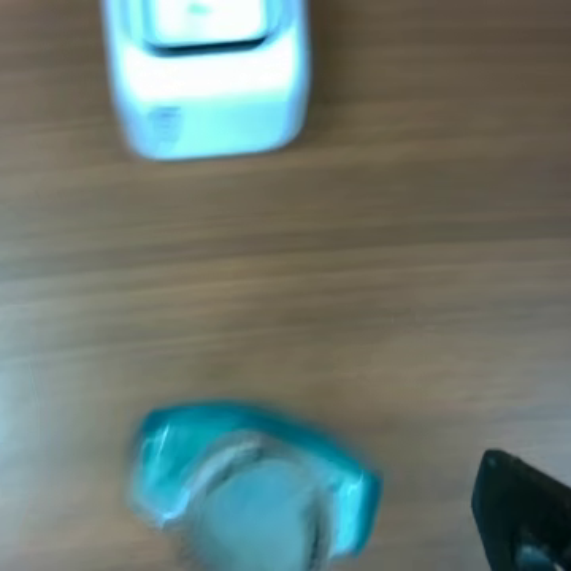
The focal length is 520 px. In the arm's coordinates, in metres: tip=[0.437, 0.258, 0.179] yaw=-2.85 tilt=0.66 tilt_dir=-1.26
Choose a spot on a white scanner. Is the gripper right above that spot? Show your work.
White scanner: pixel (208, 56)
Where the gripper would land: (232, 430)
Offset right in the image ≈ -0.012 m
Offset up in the image ≈ 0.179 m
Image right, in the arm's axes = (cos(yaw), sin(yaw)) = (cos(-2.85), sin(-2.85)) = (-0.958, -0.287)
Image up, in the arm's axes = (-sin(yaw), cos(yaw)) = (0.287, -0.958)
Move = offset right × image right + offset up × image up = -0.012 × (-0.958, -0.287) + 0.179 × (0.287, -0.958) = (0.063, -0.168) m
New position = tip + move = (0.437, 0.258) + (0.063, -0.168) = (0.500, 0.090) m
Distance to move = √(0.063² + (-0.168)²) = 0.179 m
Lined up (within 0.02 m)? 0.179 ≥ 0.02, so no
